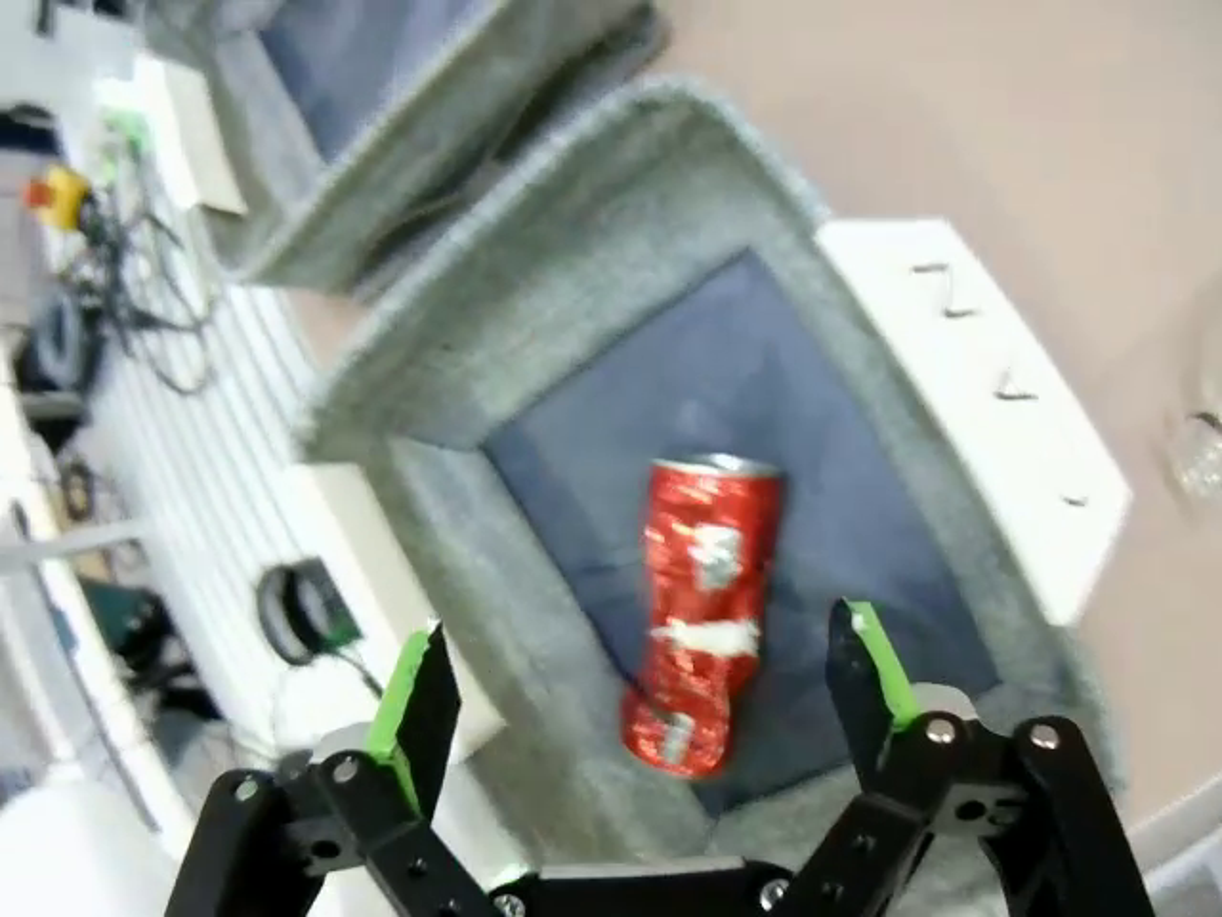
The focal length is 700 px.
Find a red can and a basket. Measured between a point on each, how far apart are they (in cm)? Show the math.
Red can: at (709, 593), depth ≈ 26.1 cm
Basket: at (556, 289), depth ≈ 28.8 cm
Difference in the image plane ≈ 13.7 cm
Depth difference = 28.8 - 26.1 = 2.7 cm
Distance = sqrt(difference in the image plane^2 + depth difference^2) = sqrt(13.7^2 + 2.7^2) = 14.0 cm
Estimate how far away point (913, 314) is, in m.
0.18
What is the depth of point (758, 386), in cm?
28.6
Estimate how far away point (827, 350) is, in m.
0.27
